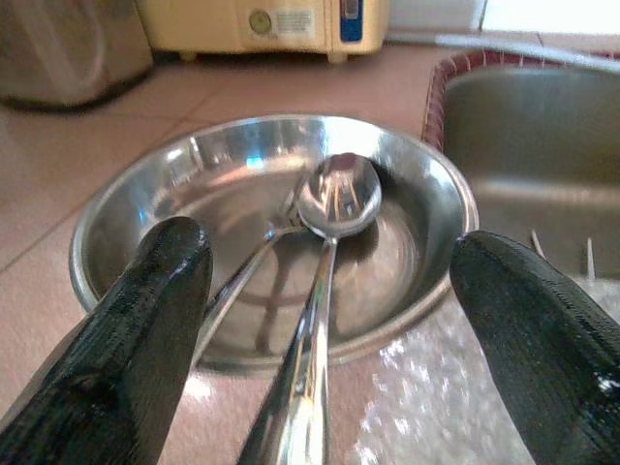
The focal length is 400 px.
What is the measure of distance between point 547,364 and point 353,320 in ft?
0.291

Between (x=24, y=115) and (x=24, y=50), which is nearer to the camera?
(x=24, y=50)

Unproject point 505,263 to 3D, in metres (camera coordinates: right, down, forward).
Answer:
(0.040, 0.007, 0.081)

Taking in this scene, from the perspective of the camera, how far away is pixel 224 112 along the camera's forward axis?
0.313 metres

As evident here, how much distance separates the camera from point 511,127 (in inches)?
16.08

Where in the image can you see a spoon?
(339, 194)

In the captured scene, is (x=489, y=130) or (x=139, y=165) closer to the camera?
(x=139, y=165)

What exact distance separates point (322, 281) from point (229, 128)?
0.113m

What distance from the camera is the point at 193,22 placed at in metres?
0.350

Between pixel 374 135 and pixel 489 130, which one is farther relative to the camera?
pixel 489 130

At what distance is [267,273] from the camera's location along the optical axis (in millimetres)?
176

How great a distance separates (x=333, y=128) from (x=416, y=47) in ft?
0.824

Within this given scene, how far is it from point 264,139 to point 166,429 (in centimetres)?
17.6

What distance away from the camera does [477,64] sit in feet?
1.257

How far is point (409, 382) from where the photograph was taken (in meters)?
0.113

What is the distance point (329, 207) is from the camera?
0.184 m

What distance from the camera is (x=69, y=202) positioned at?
23.2 centimetres

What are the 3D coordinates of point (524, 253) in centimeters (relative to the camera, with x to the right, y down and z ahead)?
(4.5, 0.5, 8.3)
